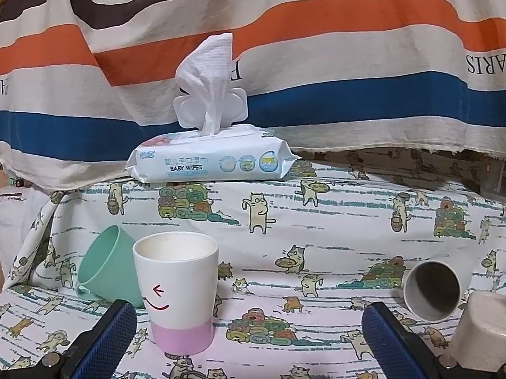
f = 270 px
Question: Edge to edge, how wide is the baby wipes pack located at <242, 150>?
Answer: 57 mm.

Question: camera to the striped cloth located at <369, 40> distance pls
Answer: 292 mm.

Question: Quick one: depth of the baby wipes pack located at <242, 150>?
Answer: 316 mm.

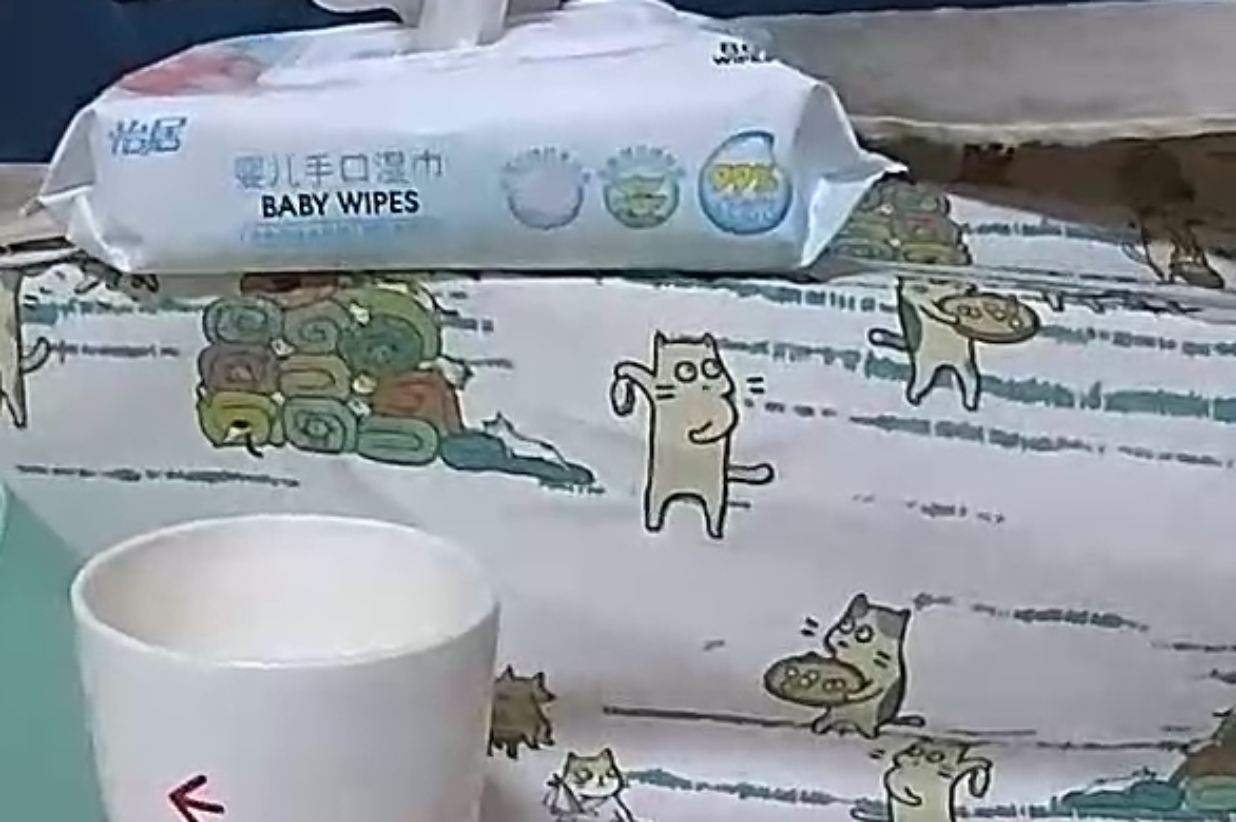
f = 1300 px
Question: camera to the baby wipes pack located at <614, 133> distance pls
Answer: 308 mm.

